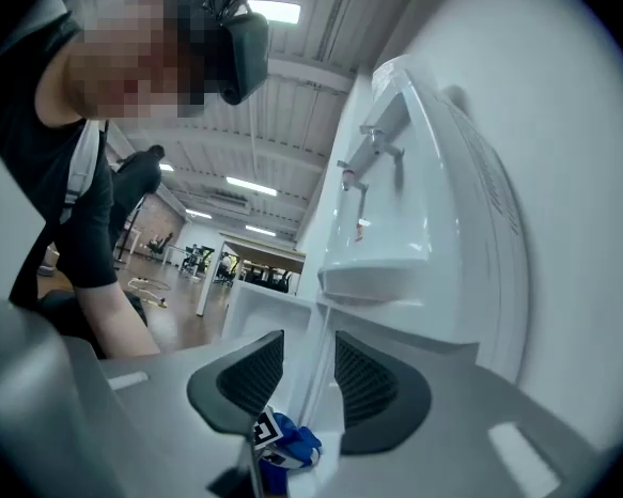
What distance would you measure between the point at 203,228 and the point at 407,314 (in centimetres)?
533.8

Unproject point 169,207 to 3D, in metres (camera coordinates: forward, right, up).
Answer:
(4.008, -4.422, 1.314)

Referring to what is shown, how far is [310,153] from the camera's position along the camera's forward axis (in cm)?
278.0

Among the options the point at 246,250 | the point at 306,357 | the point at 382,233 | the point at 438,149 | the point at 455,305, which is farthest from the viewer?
the point at 246,250

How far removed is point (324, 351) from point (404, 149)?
0.395 meters

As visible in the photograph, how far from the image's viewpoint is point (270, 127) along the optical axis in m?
2.378

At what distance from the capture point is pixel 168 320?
0.807m

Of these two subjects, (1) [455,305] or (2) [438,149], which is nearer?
(1) [455,305]

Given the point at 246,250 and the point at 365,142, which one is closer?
the point at 365,142

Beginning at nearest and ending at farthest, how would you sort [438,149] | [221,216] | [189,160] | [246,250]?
[438,149]
[246,250]
[189,160]
[221,216]

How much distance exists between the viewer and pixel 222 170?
350.3cm

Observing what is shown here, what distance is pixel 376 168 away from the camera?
28.9 cm

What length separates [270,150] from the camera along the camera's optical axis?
2652 mm

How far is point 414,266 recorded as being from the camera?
109 millimetres

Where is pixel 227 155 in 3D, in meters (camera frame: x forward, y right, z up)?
(3.012, -1.828, 2.043)

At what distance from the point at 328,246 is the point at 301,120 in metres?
2.726

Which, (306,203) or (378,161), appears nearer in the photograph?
(378,161)

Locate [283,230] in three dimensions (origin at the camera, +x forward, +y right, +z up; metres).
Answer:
(4.745, -0.828, 0.560)

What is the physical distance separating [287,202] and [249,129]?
199.8cm

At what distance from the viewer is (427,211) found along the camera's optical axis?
11.4cm

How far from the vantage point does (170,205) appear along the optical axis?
4015mm

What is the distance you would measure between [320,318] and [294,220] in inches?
182.17

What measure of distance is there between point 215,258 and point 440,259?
56.54 inches
